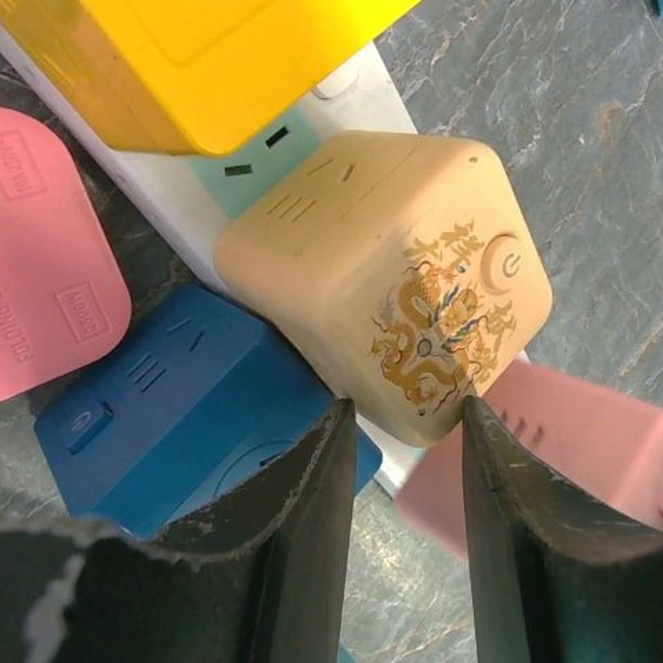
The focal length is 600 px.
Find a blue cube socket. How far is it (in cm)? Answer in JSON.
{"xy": [202, 399], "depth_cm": 13.3}
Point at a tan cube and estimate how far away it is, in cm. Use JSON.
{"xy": [380, 258], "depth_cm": 11.7}
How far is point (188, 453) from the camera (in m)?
0.134
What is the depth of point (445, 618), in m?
0.314
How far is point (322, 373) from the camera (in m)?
0.142
